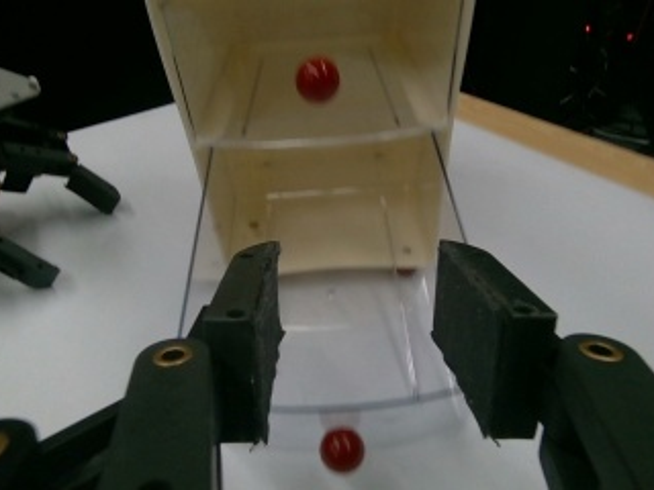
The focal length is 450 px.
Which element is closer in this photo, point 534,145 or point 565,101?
point 534,145

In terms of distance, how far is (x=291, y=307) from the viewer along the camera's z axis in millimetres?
267

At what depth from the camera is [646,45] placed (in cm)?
165.5

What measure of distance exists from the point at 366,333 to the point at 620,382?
0.191 meters

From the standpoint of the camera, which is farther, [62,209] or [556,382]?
[62,209]

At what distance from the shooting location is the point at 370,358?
0.775 feet

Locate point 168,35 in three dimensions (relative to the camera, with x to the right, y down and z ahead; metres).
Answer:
(-0.065, -0.086, 0.179)

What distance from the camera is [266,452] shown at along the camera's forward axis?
0.201m

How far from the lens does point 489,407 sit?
7.7 centimetres

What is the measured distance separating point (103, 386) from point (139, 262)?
0.101 m

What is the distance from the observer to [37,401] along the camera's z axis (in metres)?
0.227

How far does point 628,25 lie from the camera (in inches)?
64.04

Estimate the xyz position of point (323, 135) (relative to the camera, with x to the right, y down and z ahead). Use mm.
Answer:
(-2, -55, 222)

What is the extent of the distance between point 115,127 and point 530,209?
0.430 meters

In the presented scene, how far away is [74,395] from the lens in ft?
0.750

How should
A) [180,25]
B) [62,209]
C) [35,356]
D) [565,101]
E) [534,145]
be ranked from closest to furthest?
[180,25] < [35,356] < [62,209] < [534,145] < [565,101]

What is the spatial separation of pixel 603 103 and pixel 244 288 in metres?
2.099
